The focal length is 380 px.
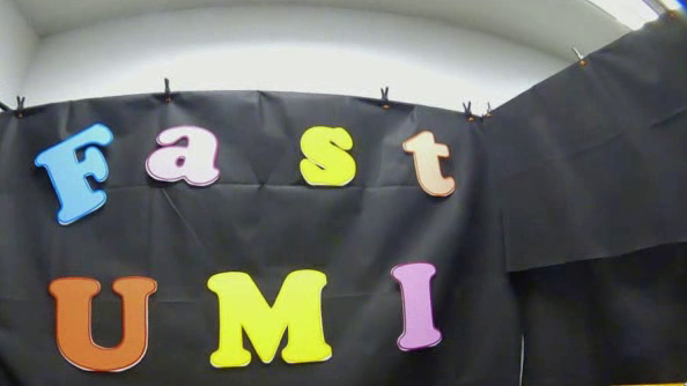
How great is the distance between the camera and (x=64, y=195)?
89.1cm

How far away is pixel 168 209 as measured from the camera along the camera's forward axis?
98.5 cm

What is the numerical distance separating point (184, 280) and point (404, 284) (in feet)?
2.120

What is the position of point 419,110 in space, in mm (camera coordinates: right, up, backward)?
(304, 372, -1398)

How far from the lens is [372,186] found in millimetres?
1226

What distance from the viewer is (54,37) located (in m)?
1.447

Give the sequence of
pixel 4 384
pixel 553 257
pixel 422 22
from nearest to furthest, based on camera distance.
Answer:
pixel 4 384 < pixel 553 257 < pixel 422 22

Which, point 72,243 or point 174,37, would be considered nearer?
point 72,243

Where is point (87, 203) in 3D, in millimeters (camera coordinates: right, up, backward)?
(-747, 1, -909)

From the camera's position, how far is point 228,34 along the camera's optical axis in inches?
64.66

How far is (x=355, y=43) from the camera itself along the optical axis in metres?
1.744

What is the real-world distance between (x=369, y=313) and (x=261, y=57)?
52.40 inches

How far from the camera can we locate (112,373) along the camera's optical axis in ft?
2.344

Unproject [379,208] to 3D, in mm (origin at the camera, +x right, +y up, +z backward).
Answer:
(117, -53, -1182)

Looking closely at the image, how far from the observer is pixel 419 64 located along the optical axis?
68.66 inches

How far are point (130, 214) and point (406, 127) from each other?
100.0 centimetres

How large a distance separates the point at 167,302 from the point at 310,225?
48.9 centimetres

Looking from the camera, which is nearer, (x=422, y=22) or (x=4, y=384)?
(x=4, y=384)

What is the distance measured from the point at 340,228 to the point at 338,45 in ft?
3.685

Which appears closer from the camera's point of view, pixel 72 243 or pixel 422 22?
pixel 72 243

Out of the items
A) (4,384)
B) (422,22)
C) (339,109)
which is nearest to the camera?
(4,384)

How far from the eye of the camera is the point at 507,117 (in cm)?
136.0

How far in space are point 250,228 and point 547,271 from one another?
3.182 ft
